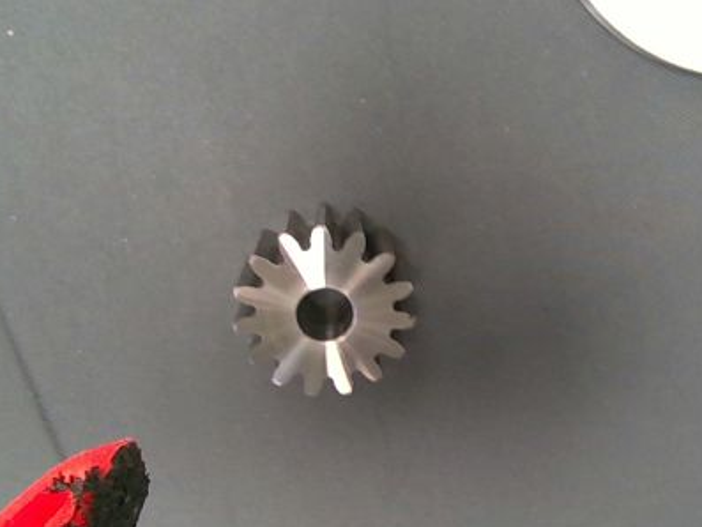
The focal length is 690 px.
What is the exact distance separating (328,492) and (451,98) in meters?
0.147

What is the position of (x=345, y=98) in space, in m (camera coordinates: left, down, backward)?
(0.001, -0.050, -0.214)

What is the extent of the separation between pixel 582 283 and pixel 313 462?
0.379 feet

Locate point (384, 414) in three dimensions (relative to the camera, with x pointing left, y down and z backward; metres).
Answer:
(-0.012, 0.054, -0.244)

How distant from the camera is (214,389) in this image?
9.45 inches

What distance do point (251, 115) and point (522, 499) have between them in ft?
0.561

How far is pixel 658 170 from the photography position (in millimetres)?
222

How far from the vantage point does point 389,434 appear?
247 millimetres

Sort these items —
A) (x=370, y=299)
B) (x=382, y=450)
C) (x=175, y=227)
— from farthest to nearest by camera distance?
(x=382, y=450), (x=175, y=227), (x=370, y=299)

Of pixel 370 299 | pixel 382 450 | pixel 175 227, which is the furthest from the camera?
pixel 382 450

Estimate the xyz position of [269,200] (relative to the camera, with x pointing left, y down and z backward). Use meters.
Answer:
(0.025, -0.019, -0.222)

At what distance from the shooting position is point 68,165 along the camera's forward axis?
0.218 meters

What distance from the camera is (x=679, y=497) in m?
0.259

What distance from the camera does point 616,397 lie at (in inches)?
9.65

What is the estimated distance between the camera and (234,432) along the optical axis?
24.5cm

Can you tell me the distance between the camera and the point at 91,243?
225 mm

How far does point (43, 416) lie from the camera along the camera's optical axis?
0.241 metres

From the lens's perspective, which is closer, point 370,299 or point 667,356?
point 370,299

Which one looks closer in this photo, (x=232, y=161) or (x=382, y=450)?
(x=232, y=161)

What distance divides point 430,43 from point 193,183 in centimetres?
8.3

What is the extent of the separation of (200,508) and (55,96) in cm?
14.7

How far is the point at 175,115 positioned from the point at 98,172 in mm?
30

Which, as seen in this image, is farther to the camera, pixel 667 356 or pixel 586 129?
pixel 667 356
